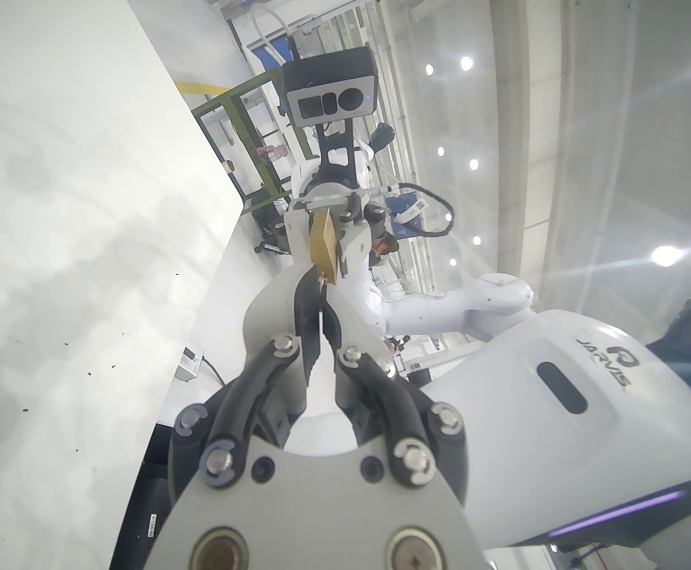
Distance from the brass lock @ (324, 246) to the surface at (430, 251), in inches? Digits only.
221.2
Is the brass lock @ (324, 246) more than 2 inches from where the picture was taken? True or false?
True
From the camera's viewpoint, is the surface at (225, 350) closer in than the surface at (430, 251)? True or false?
True
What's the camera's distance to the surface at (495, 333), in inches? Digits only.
19.0
